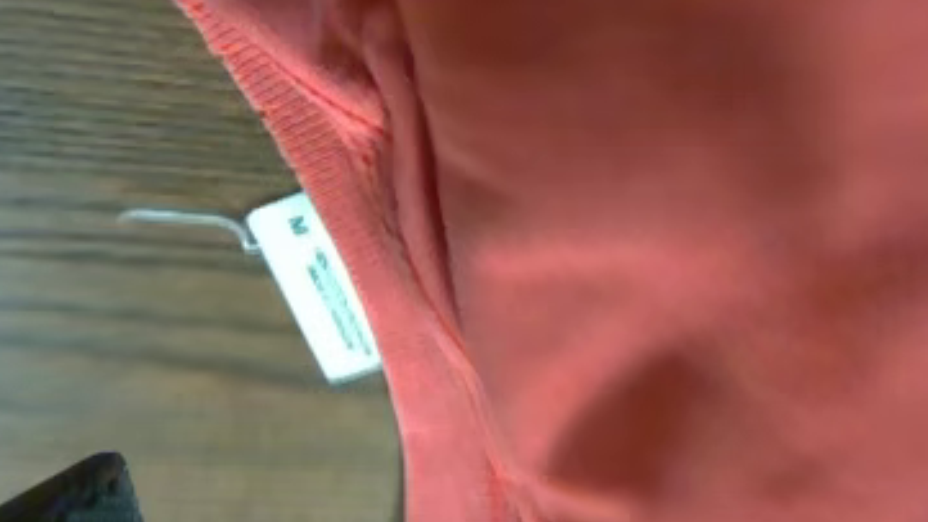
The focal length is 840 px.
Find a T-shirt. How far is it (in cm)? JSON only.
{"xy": [795, 57], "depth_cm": 11.4}
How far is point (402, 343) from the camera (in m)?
0.133
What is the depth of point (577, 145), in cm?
11.2
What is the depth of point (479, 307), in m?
0.116
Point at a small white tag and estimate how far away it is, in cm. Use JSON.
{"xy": [299, 250], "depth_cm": 12.9}
